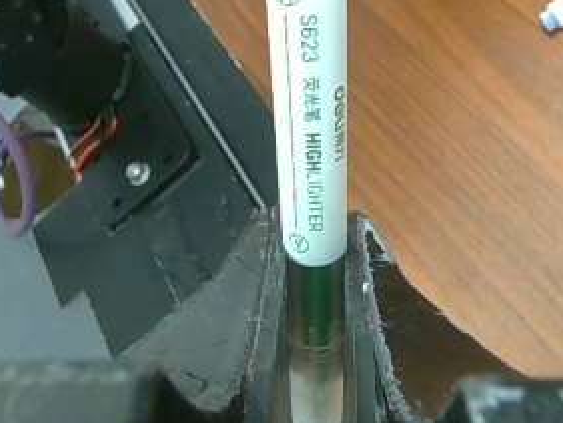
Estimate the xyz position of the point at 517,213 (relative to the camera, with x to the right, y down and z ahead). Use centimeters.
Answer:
(10.6, 0.1, 35.0)

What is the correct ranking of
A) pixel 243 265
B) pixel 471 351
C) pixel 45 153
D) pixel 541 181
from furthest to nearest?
pixel 45 153
pixel 541 181
pixel 243 265
pixel 471 351

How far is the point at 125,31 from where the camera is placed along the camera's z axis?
0.532 metres

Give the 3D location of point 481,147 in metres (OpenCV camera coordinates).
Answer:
(0.096, -0.031, 0.371)

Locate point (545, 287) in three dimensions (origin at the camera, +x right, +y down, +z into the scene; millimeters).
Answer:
(112, 32, 333)

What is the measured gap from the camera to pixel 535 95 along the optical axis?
1.200ft

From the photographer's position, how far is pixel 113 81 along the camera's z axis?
0.482 meters

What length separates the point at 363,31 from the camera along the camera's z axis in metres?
0.432

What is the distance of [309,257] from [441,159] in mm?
272

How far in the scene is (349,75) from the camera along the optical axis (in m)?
0.426

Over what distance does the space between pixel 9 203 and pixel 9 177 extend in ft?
0.065

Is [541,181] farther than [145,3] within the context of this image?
No

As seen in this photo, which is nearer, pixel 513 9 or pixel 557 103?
pixel 557 103

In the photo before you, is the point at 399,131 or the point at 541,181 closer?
the point at 541,181

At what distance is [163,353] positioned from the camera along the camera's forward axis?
0.278 ft

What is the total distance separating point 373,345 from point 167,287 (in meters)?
0.350

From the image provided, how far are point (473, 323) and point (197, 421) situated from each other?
31.5 centimetres

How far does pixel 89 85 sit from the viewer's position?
46.9 cm

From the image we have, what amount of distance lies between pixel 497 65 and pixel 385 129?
0.213 feet

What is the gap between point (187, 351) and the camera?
8.5 cm

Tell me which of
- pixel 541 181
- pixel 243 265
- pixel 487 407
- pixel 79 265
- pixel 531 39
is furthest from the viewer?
pixel 79 265

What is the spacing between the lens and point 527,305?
33.5 centimetres

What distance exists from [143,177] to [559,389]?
0.438 meters
